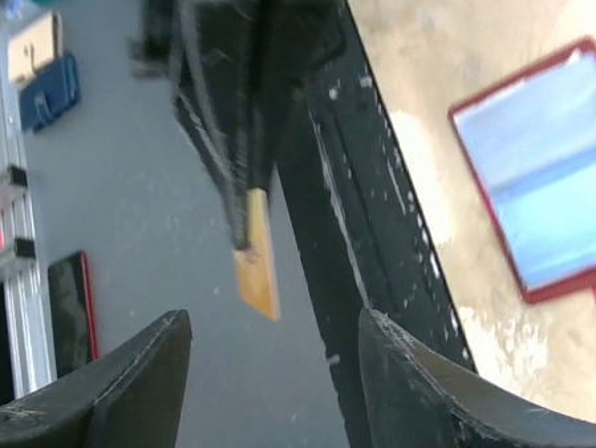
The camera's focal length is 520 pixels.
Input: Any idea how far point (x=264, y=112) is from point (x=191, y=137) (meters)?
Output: 0.058
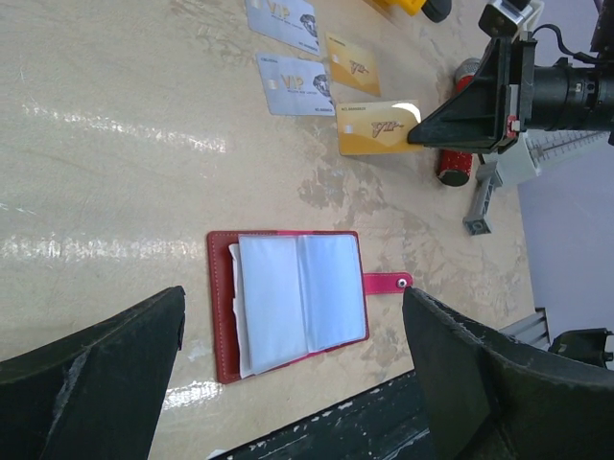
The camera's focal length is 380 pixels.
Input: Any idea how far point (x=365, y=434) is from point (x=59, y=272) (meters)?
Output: 0.279
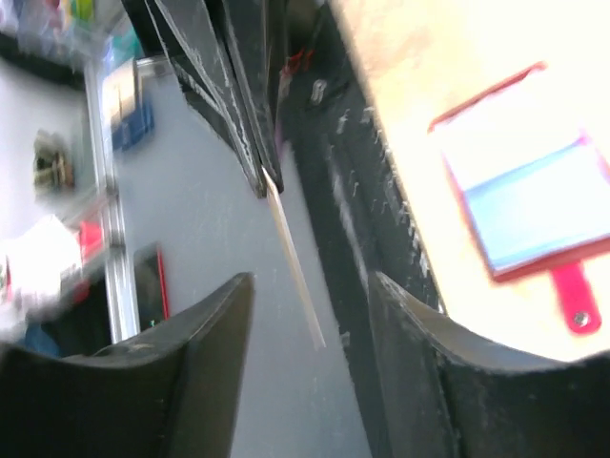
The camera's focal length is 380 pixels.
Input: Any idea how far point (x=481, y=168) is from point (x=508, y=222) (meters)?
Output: 0.052
